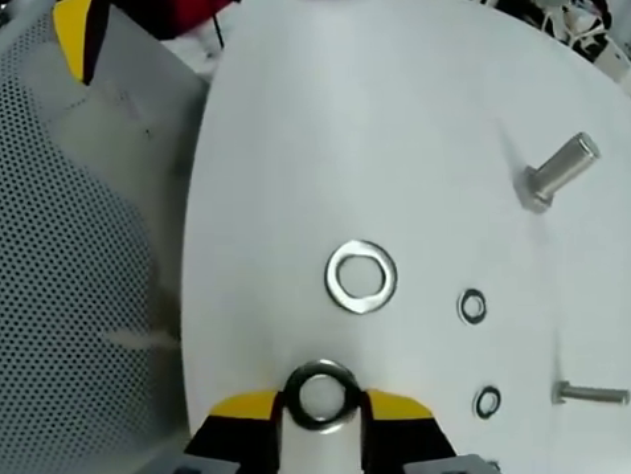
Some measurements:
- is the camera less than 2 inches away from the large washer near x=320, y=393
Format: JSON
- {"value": false}
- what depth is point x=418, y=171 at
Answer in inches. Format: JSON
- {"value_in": 6.2}
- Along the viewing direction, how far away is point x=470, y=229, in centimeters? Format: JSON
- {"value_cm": 14.5}
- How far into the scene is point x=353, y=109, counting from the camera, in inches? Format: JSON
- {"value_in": 6.9}
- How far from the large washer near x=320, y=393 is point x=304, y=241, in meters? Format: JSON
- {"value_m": 0.075}
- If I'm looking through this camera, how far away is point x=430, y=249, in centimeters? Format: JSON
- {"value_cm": 14.0}
